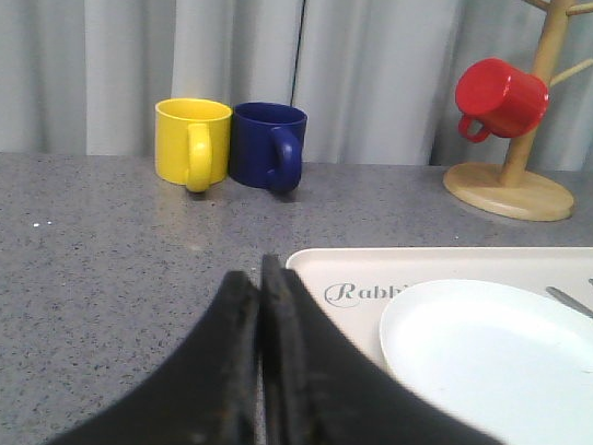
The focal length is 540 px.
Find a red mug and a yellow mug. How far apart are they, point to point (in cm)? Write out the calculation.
Red mug: pixel (499, 95), depth ≈ 55.6 cm
Yellow mug: pixel (193, 126), depth ≈ 57.5 cm
Gap in the image plane ≈ 32.0 cm
Depth gap = 57.5 - 55.6 = 1.9 cm
Total distance = √(gap in the image plane² + depth gap²) = √(32.0² + 1.9²) = 32.1 cm
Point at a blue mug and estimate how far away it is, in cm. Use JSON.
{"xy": [268, 131], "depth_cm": 58.9}
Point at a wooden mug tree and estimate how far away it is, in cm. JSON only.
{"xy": [506, 190], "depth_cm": 65.6}
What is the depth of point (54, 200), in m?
0.551
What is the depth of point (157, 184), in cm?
60.9
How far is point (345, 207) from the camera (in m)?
0.598
